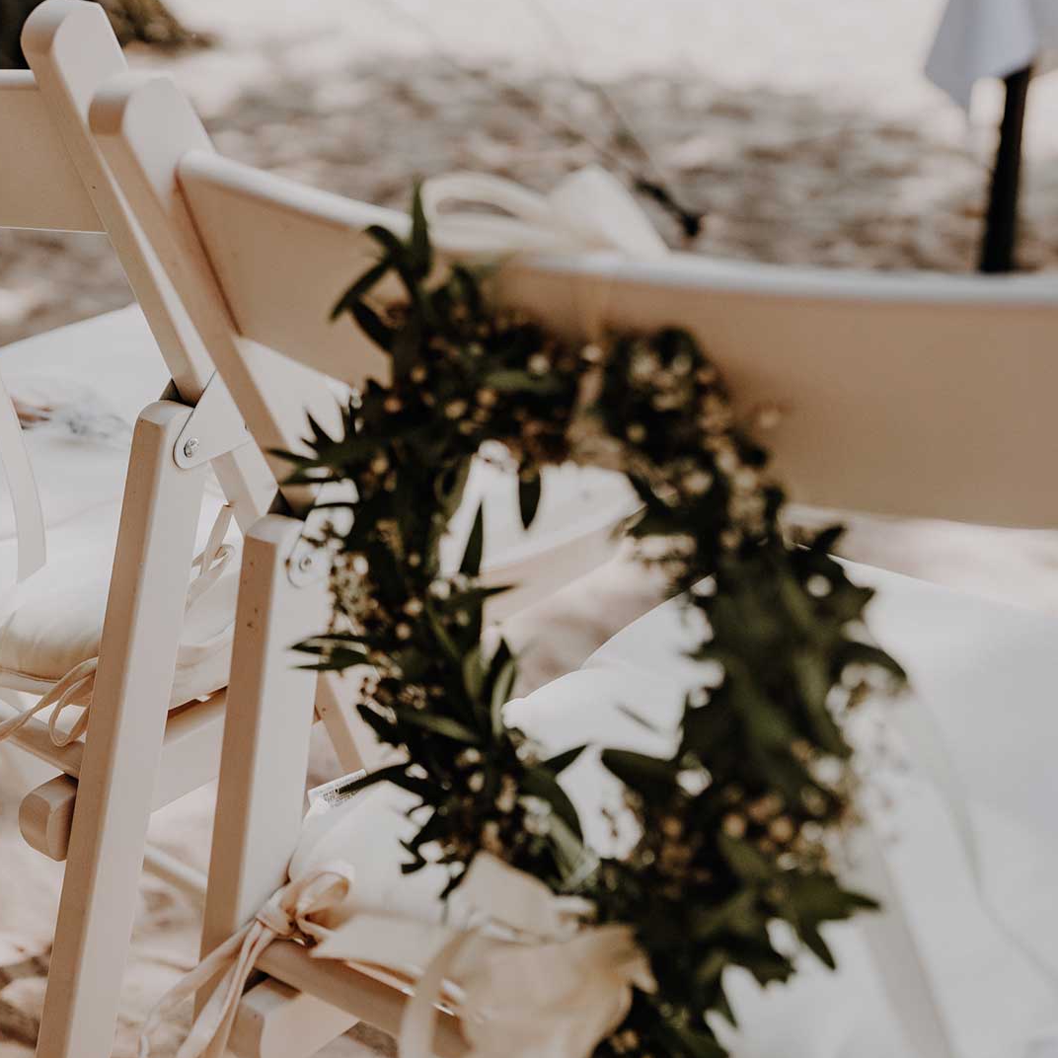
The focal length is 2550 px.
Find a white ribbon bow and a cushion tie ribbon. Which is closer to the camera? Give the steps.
White ribbon bow: at (536, 216), depth ≈ 109.1 cm
Cushion tie ribbon: at (87, 669), depth ≈ 140.4 cm
Depths: 109.1 < 140.4
Closer to the camera: white ribbon bow
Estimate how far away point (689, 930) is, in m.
1.076
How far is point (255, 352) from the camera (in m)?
1.236
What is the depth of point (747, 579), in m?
1.047
